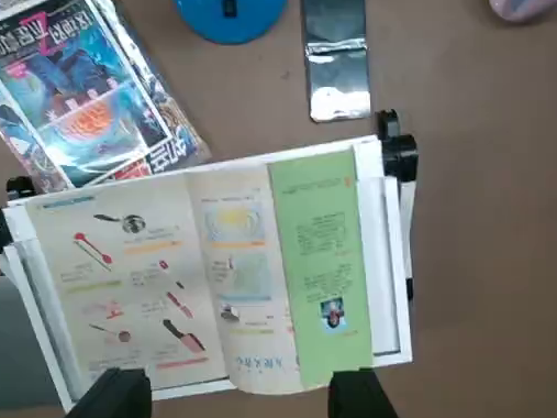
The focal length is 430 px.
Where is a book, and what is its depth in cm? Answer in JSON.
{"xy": [200, 274], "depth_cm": 45.6}
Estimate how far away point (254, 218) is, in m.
0.411
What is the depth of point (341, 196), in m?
0.423
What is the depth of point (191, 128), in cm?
53.3
